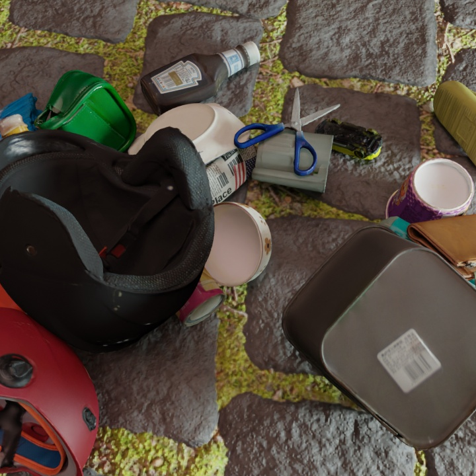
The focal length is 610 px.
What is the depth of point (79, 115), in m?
0.85
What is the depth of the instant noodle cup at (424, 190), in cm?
84.3
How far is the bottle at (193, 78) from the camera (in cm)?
97.1
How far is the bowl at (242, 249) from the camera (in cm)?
82.5
